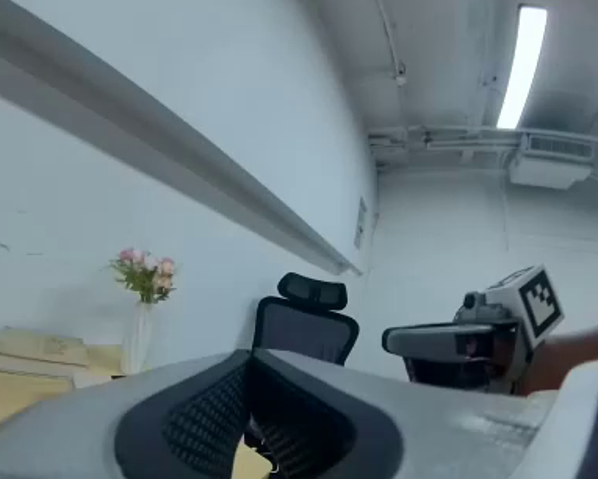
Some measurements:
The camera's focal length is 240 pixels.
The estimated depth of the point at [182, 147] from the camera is 31.2 in.
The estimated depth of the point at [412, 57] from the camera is 74.2 in.
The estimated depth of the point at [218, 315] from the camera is 42.0 in.
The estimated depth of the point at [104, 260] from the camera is 22.4 in.
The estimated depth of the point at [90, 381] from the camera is 15.1 in.
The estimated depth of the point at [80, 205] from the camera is 19.4 in.
